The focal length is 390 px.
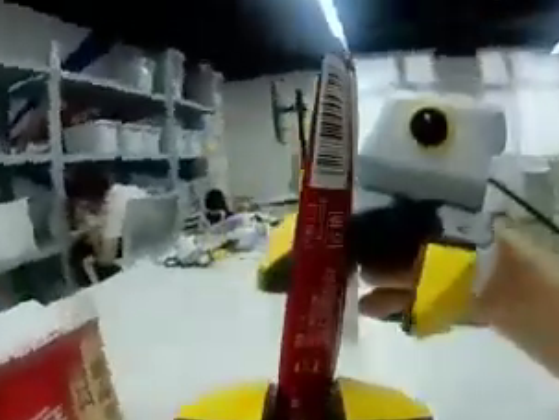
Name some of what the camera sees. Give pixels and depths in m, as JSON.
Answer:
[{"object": "white table", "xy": [200, 328], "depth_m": 0.696}, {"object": "red coffee pouch", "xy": [314, 273], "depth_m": 0.102}]

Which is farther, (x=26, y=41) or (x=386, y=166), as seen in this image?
(x=26, y=41)

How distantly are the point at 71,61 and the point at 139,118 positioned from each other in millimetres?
969

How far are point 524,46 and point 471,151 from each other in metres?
5.777

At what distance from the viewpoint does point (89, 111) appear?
3.016m

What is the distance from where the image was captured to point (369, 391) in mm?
97

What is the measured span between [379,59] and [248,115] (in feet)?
6.668

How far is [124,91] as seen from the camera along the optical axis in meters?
2.757

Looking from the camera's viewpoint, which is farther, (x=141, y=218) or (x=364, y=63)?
(x=364, y=63)

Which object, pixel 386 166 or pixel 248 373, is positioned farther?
pixel 248 373

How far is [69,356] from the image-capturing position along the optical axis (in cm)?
28.1

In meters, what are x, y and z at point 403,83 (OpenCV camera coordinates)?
(1.716, -1.781, 5.088)

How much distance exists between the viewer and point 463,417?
352 mm

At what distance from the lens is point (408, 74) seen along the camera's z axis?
5049mm

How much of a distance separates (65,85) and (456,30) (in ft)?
14.056

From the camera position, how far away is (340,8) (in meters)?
3.565

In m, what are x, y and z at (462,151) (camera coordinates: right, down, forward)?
(0.105, -0.034, 0.206)

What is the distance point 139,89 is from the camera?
2.944 m
